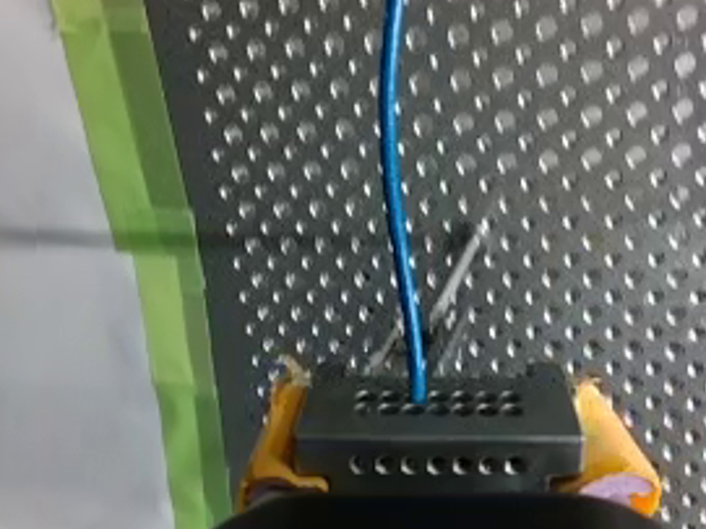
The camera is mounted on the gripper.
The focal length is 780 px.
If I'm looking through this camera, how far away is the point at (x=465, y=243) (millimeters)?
390 mm.

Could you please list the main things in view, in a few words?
Blue cable, dark gripper, dimpled metal surface, green tape

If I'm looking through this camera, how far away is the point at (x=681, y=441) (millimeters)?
396 mm.

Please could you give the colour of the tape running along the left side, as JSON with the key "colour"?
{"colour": "green"}

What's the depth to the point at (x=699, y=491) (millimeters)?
403 mm.

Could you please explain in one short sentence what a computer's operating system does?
It manages the computer's hardware and lets other programs run.

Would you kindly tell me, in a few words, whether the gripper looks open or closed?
It looks closed

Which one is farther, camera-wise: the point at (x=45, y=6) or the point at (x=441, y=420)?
The point at (x=45, y=6).

